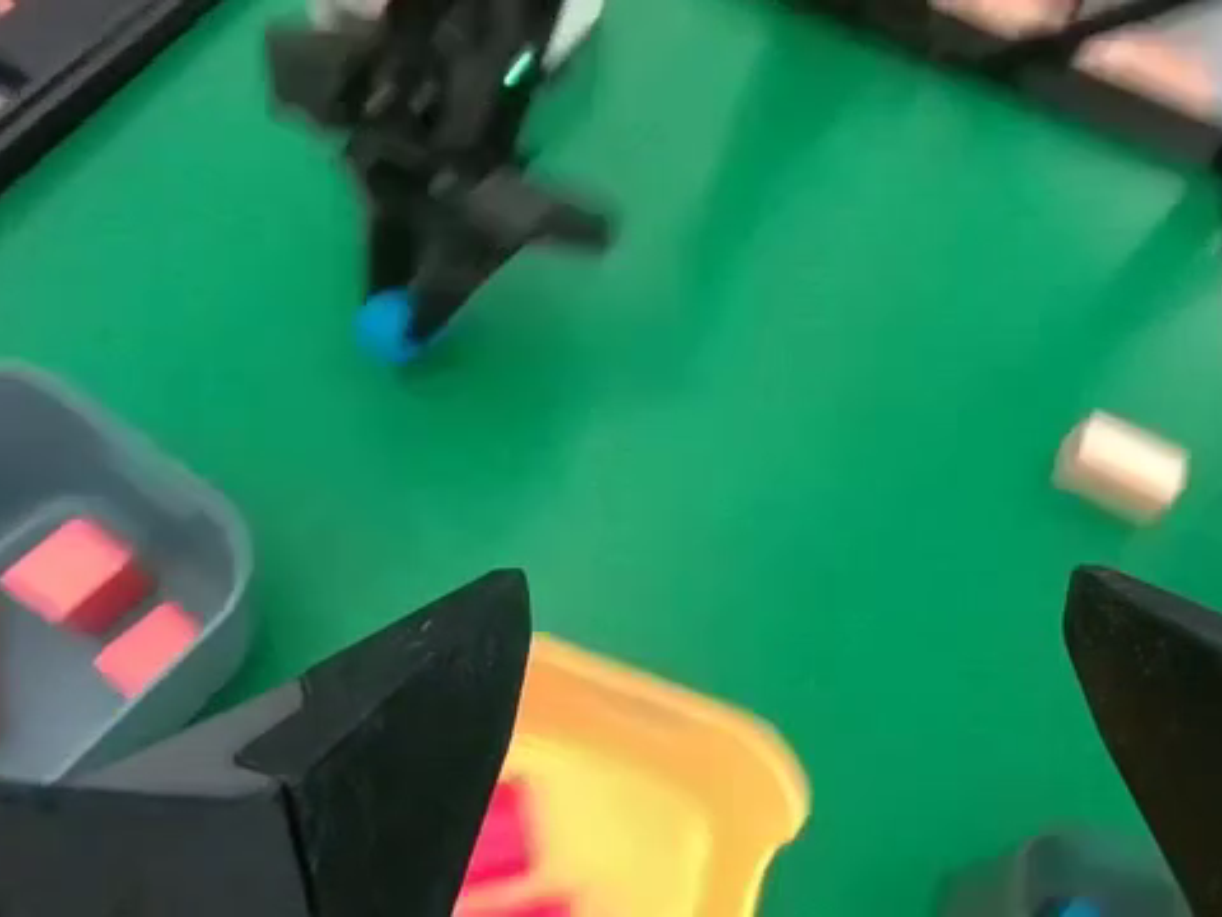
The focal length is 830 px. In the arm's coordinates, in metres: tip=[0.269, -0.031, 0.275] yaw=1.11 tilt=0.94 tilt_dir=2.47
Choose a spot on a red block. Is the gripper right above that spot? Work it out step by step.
Red block: at (77, 582)
Spot straight below the gripper: (561, 860)
Error right in the picture ≈ -0.193 m
Error up in the picture ≈ 0.084 m
Picture right, in the arm's axes = (cos(yaw), sin(yaw)) = (cos(1.11), sin(1.11)) = (0.445, 0.896)
Picture up, in the arm's axes = (-sin(yaw), cos(yaw)) = (-0.896, 0.445)
Move = error right * picture right + error up * picture up = -0.193 * (0.445, 0.896) + 0.084 * (-0.896, 0.445) = (-0.161, -0.136) m
New position = tip + move = (0.269, -0.031) + (-0.161, -0.136) = (0.108, -0.167) m
Length of the move = sqrt((-0.161)^2 + (-0.136)^2) = 0.211 m
Lined up (within 0.02 m)? 0.211 >= 0.02, so no
